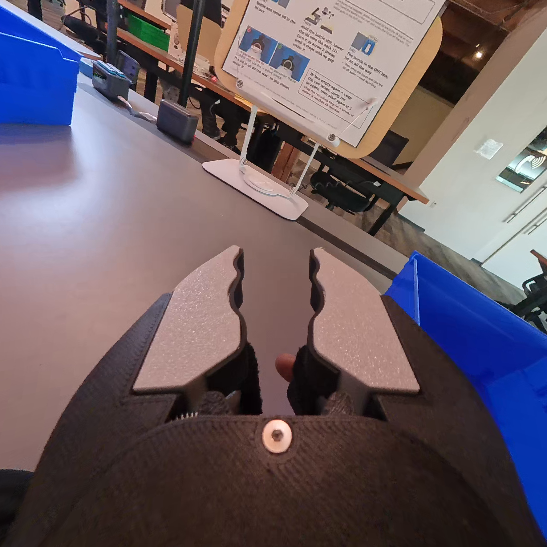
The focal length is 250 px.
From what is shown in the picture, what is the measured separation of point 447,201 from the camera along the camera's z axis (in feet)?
13.090

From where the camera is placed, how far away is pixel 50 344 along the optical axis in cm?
17.0

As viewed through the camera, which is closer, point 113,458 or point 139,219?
point 113,458

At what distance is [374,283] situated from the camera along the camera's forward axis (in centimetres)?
44.6

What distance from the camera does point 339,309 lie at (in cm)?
8.7

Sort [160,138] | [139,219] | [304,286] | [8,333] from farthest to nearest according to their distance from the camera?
[160,138]
[304,286]
[139,219]
[8,333]

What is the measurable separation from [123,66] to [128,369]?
0.790 m

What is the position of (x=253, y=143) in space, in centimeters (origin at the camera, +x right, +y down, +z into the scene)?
(-16.0, -109.0, 202.5)

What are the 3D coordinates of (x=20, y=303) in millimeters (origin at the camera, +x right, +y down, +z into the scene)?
(-179, 20, 180)

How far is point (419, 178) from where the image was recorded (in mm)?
4163

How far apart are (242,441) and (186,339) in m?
0.035

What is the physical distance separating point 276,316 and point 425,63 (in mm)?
461

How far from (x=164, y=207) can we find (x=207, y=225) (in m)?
0.062

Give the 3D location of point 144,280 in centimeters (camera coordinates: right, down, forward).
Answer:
(-12.2, 0.6, 23.9)

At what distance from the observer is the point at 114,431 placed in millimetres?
56

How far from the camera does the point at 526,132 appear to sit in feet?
10.823

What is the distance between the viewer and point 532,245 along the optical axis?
3.845 m

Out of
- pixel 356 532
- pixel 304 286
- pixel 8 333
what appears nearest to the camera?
pixel 356 532

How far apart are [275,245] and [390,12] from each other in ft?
1.326

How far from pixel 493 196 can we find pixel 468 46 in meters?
3.321

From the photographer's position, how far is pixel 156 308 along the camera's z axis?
0.087m

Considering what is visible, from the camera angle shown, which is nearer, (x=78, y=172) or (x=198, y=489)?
(x=198, y=489)
